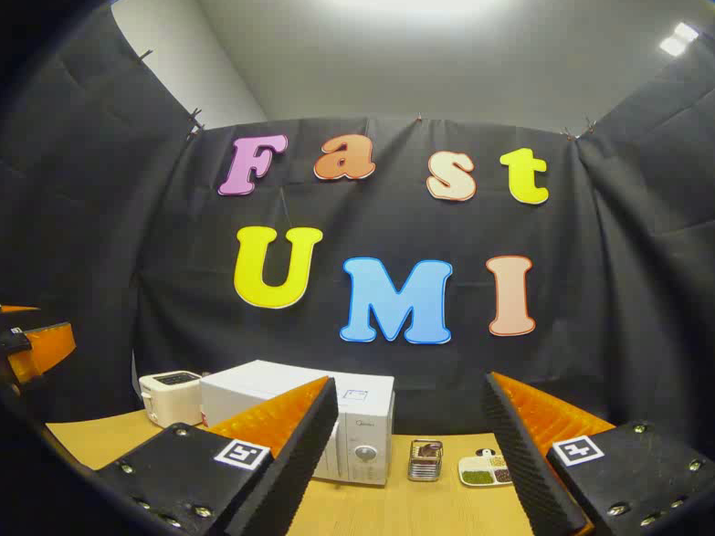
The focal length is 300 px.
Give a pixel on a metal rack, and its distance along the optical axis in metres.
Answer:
[425, 459], 0.498 metres

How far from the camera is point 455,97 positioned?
7.102ft

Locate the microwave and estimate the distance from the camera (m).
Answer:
[362,438], 0.470 m

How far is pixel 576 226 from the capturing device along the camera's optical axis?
2.769ft

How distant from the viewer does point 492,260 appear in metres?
0.891

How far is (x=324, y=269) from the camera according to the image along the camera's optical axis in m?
0.955

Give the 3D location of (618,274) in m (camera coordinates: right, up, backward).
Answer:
(0.826, -0.034, -0.664)

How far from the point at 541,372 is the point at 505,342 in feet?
0.576

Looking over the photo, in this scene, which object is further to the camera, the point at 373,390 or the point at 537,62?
the point at 537,62

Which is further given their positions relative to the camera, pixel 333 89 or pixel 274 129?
pixel 333 89

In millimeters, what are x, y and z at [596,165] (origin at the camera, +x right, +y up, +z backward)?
(927, 463, -805)

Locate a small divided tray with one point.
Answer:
(486, 471)

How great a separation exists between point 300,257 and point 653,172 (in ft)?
4.009

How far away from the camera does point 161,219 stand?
1.105 m

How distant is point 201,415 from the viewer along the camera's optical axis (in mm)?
652

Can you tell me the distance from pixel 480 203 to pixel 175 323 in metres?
1.268

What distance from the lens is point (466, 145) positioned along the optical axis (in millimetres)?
1033

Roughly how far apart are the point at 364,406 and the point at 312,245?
62.8cm

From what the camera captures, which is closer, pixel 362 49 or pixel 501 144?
pixel 501 144

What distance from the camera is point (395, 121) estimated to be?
110.6 centimetres
